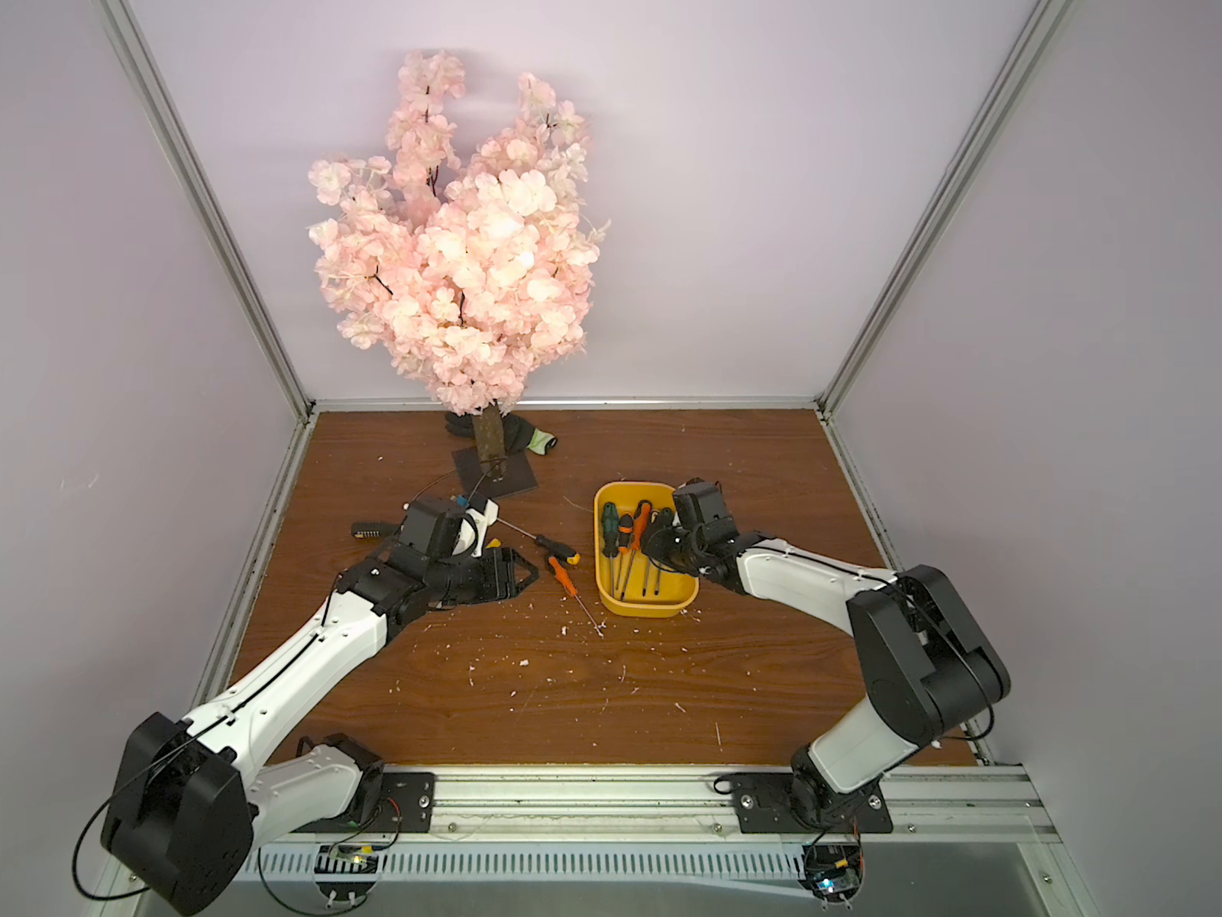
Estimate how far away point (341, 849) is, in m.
0.722
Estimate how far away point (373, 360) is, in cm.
74.0
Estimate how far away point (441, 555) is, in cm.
64.8
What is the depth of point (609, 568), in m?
0.966
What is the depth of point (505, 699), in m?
0.839
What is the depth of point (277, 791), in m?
0.519
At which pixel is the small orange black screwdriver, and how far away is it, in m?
(625, 529), 1.003 m
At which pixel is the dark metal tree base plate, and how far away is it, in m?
(517, 476), 1.113 m
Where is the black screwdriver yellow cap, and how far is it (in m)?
(573, 559), 0.966 m
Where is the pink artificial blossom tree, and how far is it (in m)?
(473, 267), 0.623 m
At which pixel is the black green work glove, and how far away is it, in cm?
(520, 435), 115.7 cm
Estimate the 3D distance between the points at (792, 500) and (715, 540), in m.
0.421
